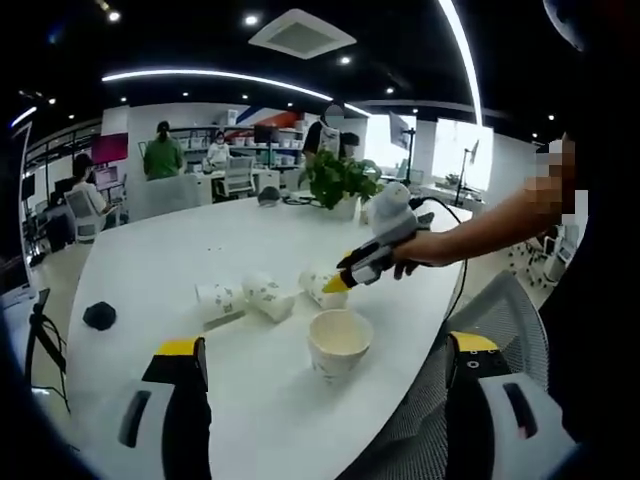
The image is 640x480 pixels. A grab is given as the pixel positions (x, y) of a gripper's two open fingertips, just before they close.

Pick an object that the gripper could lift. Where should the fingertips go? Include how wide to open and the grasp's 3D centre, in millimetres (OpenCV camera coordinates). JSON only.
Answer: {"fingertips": [[301, 341], [373, 353]], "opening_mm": 90, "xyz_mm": [16, 133, 233]}

